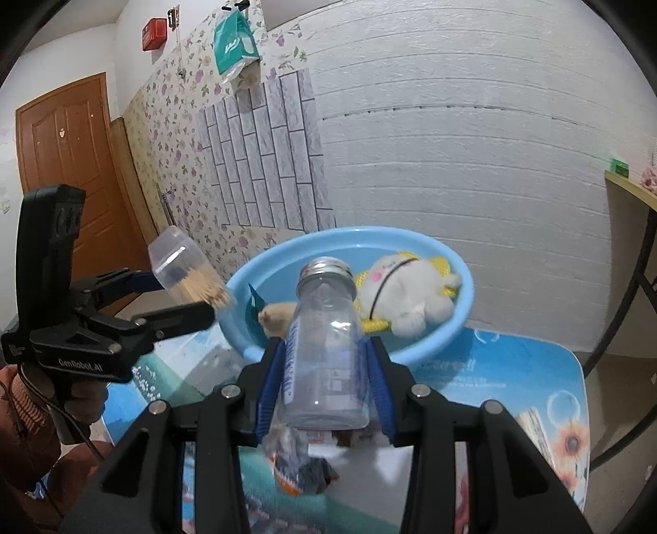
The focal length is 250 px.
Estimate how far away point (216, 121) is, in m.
0.858
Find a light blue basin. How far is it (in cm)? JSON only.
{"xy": [272, 271], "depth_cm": 32.6}
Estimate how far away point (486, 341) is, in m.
0.252
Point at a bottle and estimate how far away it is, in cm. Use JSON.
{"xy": [325, 380], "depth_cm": 9.7}
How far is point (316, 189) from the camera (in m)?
0.835
